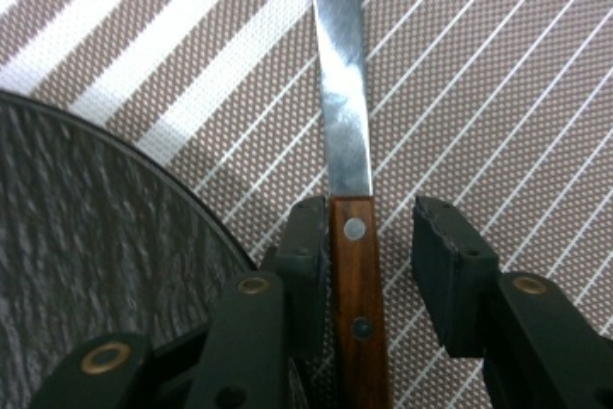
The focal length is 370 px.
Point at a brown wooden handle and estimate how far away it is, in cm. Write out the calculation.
Pixel: (361, 350)
Edge pixels: (334, 305), (382, 301)
Span in pixels = sqrt((382 - 334)^2 + (305 - 301)^2) = 48 px
Physical span ≈ 1.1 cm
Depth = focal length * physical span / span in pixels = 370 * 1.1 / 48 = 8.5 cm
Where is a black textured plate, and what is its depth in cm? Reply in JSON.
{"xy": [111, 258], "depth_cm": 9.5}
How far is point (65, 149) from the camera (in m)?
0.09
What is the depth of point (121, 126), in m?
0.11
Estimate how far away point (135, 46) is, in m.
0.11
